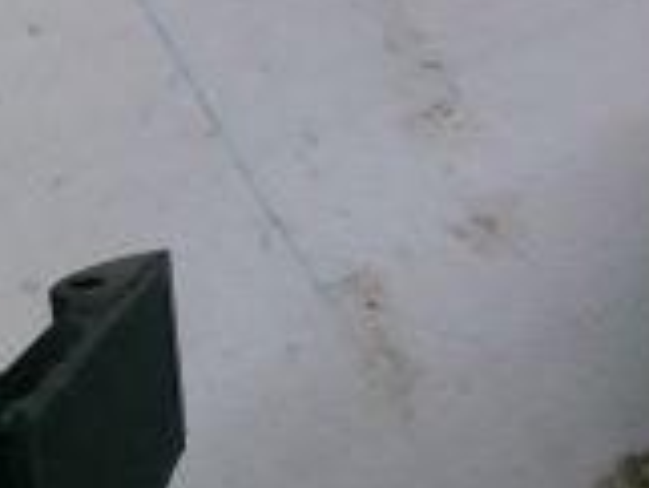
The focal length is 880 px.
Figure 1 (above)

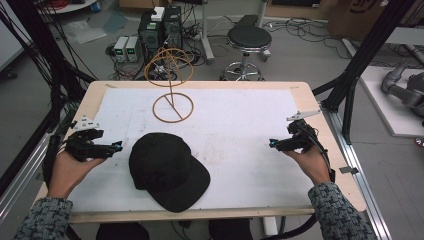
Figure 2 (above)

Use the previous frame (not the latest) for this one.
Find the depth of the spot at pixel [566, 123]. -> 23.1 cm
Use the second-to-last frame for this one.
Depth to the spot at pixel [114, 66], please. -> 26.1 cm
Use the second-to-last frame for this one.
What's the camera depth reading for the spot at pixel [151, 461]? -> 9.4 cm
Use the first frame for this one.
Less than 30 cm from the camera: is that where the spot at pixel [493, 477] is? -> yes
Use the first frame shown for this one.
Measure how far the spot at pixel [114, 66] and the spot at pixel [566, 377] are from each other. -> 15.6 cm
